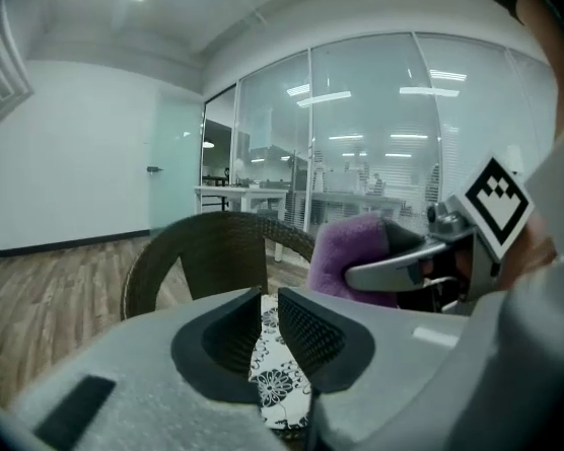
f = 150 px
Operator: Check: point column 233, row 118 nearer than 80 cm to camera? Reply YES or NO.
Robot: NO
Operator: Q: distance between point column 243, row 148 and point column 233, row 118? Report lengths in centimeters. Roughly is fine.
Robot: 50 cm
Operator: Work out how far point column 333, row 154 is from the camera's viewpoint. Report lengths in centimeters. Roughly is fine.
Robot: 122 cm
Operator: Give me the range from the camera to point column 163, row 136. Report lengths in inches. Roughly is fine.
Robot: 64 in
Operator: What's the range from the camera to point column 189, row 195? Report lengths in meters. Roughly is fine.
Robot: 2.19 m
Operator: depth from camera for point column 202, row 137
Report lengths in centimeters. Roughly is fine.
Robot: 213 cm
